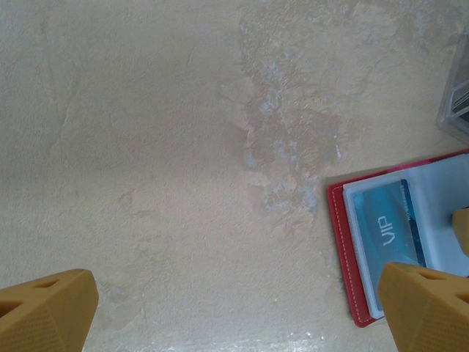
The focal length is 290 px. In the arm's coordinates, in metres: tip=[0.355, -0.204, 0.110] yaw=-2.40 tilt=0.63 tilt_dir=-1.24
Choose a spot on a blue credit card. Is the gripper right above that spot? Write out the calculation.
Blue credit card: at (390, 236)
Going straight down, the gripper lands at: (193, 243)
Gap right in the picture ≈ 0.145 m
Gap up in the picture ≈ 0.001 m
Picture right, in the arm's axes = (cos(yaw), sin(yaw)) = (cos(-2.40), sin(-2.40)) = (-0.737, -0.675)
Picture up, in the arm's axes = (-sin(yaw), cos(yaw)) = (0.675, -0.737)
Move = gap right · picture right + gap up · picture up = 0.145 · (-0.737, -0.675) + 0.001 · (0.675, -0.737) = (-0.106, -0.099) m
Goal = tip + move = (0.355, -0.204) + (-0.106, -0.099) = (0.249, -0.303) m
Distance to move = √((-0.106)² + (-0.099)²) = 0.145 m
Lined up (within 0.02 m)? 0.145 ≥ 0.02, so no
